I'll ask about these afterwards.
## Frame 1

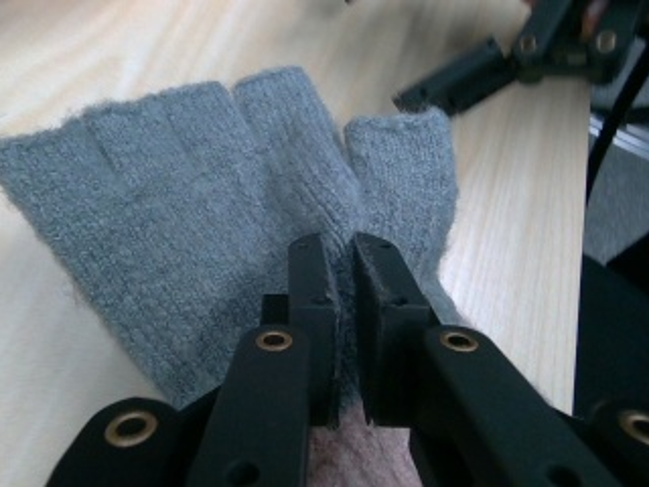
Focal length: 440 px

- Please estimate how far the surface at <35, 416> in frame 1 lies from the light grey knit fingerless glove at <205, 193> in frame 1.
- approx. 0.094 m
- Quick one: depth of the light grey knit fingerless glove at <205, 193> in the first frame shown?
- approx. 0.115 m
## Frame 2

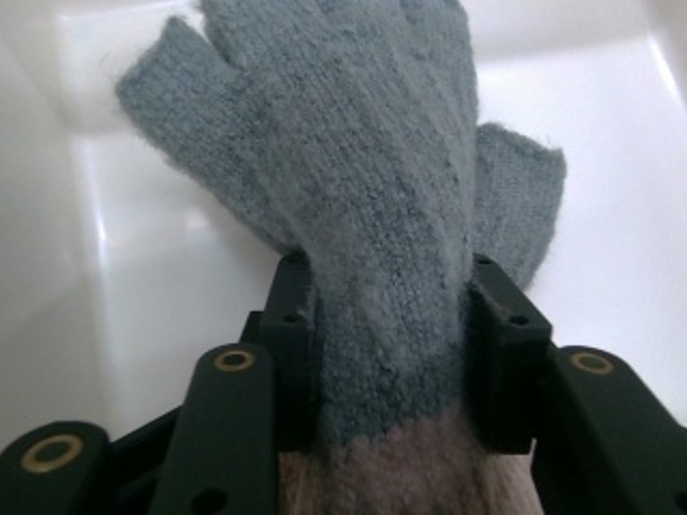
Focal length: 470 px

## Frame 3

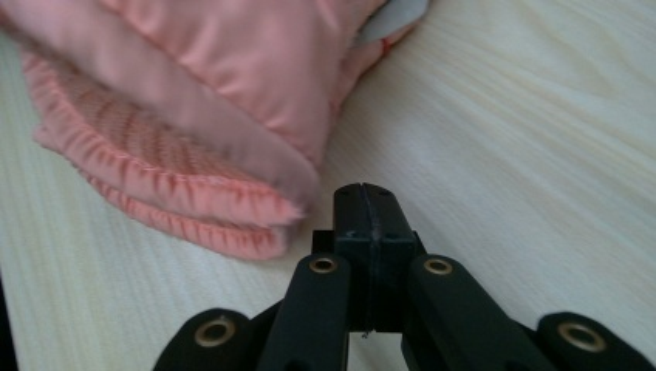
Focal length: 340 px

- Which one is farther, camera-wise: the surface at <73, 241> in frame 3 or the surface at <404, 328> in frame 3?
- the surface at <73, 241> in frame 3
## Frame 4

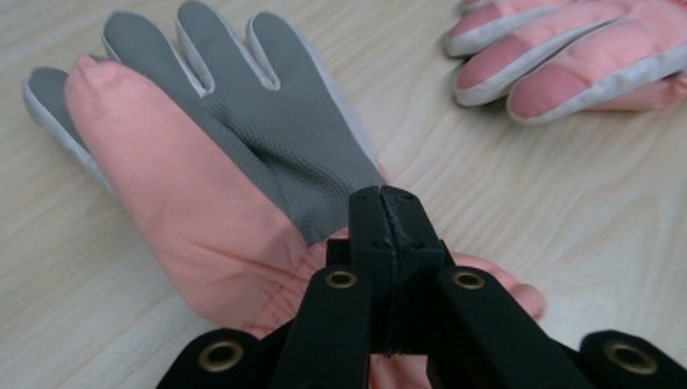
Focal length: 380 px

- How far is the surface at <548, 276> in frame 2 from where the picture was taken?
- approx. 0.151 m
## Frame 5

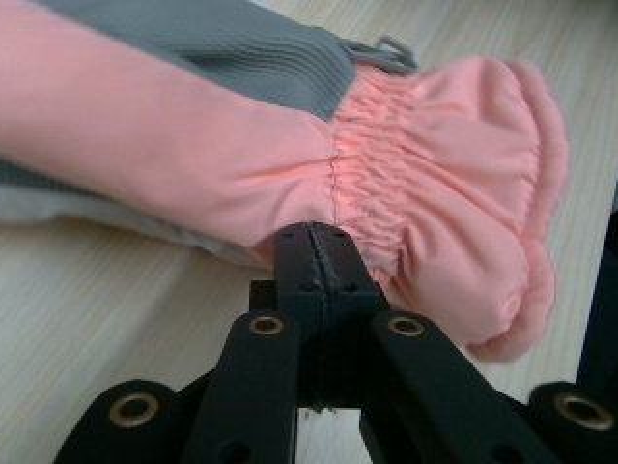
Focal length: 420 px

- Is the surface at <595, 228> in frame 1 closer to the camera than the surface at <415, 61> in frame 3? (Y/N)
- N
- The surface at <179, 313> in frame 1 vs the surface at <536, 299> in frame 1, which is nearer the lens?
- the surface at <179, 313> in frame 1
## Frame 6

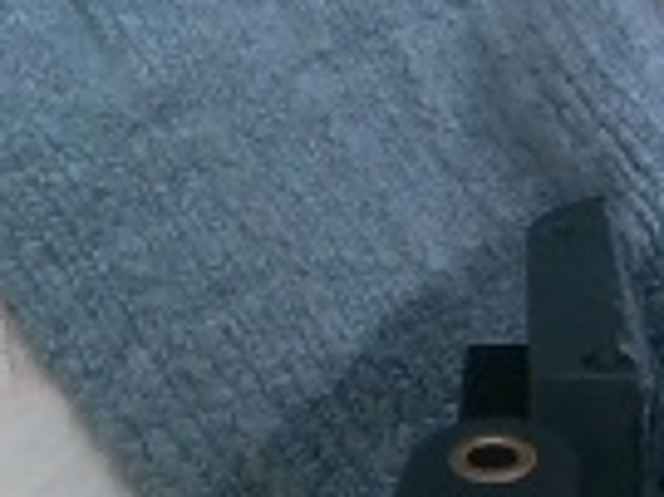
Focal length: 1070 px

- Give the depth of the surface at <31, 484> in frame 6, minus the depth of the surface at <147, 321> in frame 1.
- 0.099 m
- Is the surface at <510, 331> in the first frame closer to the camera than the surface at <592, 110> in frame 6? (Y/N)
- N
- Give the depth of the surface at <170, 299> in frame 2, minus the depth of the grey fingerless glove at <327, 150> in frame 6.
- 0.023 m
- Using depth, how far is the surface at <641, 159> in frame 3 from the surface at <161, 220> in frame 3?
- approx. 0.179 m
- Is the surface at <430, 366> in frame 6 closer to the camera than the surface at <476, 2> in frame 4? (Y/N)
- Y
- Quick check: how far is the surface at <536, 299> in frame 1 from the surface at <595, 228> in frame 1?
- approx. 1.043 m
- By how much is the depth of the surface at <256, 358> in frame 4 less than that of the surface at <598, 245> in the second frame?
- 0.098 m
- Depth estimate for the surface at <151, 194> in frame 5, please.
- approx. 0.111 m
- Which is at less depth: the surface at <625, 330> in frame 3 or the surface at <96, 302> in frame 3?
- the surface at <625, 330> in frame 3
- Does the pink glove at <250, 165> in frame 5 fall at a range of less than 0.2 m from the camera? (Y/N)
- Y
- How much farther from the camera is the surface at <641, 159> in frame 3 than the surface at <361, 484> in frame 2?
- 0.042 m
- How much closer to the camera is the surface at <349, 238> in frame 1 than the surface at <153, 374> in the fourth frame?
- 0.025 m
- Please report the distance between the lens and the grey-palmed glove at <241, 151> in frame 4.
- approx. 0.125 m
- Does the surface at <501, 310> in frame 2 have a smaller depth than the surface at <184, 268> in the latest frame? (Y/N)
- Y
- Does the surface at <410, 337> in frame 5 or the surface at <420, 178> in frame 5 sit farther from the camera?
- the surface at <420, 178> in frame 5
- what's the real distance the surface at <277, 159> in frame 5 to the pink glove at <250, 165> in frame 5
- approx. 0.009 m
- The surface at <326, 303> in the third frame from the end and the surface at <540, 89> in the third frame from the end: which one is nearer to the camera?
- the surface at <326, 303> in the third frame from the end
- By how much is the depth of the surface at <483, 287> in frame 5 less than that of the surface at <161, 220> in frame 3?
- 0.022 m
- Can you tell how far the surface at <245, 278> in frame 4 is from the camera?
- approx. 0.103 m
